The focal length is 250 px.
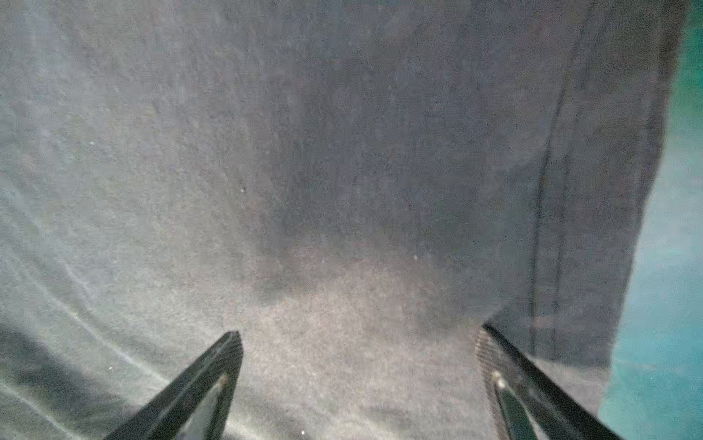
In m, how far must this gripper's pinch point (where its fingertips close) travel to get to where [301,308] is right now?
0.024

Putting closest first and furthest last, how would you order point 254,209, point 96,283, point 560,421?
point 560,421 < point 254,209 < point 96,283

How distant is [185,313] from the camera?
115 millimetres

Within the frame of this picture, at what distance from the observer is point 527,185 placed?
0.239ft

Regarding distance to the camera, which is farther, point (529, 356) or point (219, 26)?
point (529, 356)

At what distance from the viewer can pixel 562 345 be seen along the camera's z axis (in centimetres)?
8.9

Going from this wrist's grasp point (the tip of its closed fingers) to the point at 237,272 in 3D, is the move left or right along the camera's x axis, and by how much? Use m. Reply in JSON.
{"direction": "left", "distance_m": 0.046}

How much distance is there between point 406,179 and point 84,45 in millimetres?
112

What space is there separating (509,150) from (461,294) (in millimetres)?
48

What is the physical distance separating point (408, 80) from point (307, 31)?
3.1 centimetres

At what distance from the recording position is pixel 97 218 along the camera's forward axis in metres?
0.104

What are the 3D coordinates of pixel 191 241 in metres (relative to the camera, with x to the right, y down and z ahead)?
(-0.065, 0.013, 0.100)

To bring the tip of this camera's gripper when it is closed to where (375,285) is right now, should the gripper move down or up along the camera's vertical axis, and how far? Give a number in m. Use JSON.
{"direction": "up", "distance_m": 0.023}

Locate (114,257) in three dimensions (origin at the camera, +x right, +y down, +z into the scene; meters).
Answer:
(-0.106, 0.021, 0.110)

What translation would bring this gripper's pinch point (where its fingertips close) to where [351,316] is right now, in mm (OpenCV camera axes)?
(1, -9, 6)

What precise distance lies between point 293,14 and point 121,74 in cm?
6.2

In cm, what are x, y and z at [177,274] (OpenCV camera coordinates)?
(-7.6, 2.7, 10.7)

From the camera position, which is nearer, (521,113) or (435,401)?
(521,113)

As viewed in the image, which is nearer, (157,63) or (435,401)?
(157,63)

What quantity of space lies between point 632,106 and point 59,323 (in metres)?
0.256

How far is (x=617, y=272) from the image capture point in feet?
0.253

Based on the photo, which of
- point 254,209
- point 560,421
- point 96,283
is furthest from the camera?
point 96,283

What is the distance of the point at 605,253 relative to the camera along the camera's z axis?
2.98 inches

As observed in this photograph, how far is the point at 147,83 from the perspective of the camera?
81 mm

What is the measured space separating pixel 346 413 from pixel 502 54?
0.489 feet

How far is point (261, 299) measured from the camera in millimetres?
105

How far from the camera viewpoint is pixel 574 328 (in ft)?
0.282
